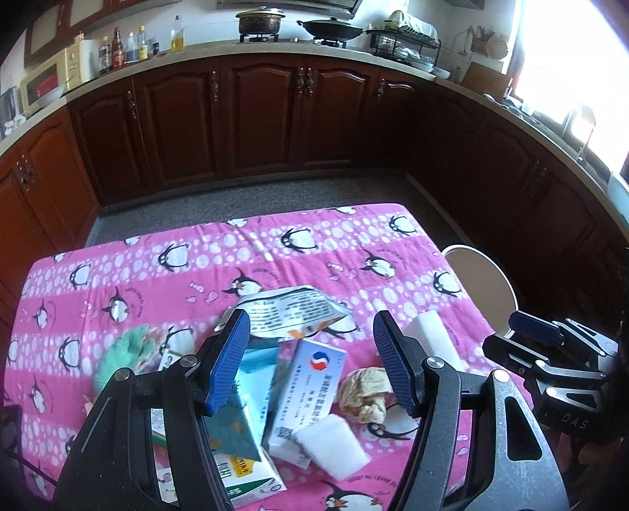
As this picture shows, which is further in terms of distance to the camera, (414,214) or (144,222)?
(414,214)

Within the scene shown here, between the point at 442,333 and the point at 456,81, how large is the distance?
2.093m

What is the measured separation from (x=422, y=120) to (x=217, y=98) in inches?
47.62

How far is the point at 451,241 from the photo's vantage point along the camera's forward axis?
4.018 feet

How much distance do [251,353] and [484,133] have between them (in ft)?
4.466

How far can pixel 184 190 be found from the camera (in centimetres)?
117.8

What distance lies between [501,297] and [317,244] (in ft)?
1.741

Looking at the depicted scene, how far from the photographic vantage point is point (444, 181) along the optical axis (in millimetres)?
1273

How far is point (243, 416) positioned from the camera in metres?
0.158

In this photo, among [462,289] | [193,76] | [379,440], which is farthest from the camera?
[193,76]

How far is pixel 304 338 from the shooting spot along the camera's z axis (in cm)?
21.6

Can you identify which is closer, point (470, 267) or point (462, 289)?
point (462, 289)

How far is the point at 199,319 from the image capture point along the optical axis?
26.6 centimetres

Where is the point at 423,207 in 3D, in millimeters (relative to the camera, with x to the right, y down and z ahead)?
(715, -319, 1409)

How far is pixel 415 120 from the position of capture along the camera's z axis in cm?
127.3

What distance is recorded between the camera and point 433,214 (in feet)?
4.505

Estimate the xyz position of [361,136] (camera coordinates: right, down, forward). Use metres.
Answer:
(0.295, -0.711, 1.283)

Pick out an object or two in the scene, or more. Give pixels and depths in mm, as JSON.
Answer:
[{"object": "white medicine box", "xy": [310, 385], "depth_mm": 199}, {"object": "pink penguin tablecloth", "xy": [307, 236], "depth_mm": 375}, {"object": "printed snack bag", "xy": [287, 309], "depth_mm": 235}, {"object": "green cloth", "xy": [121, 353], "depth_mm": 189}, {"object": "teal carton", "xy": [244, 401], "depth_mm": 167}]
